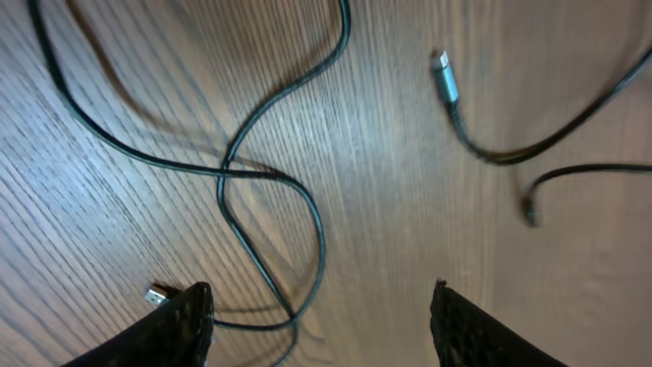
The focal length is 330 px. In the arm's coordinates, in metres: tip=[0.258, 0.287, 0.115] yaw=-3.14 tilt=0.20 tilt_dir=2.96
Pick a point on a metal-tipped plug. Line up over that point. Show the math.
Metal-tipped plug: at (440, 64)
Going straight down, the gripper lands at: (286, 144)
Error right in the picture ≈ 0.093 m
Error up in the picture ≈ 0.046 m
Picture right, in the arm's axes = (cos(yaw), sin(yaw)) = (cos(-3.14), sin(-3.14)) = (-1.000, -0.002)
Picture up, in the arm's axes = (-sin(yaw), cos(yaw)) = (0.002, -1.000)
Move = error right × picture right + error up × picture up = 0.093 × (-1.000, -0.002) + 0.046 × (0.002, -1.000) = (-0.093, -0.046) m
Target = tip + move = (0.258, 0.287) + (-0.093, -0.046) = (0.165, 0.241) m
Length of the move = √((-0.093)² + (-0.046)²) = 0.104 m
Lined up already (within 0.02 m)? 0.104 ≥ 0.02, so no
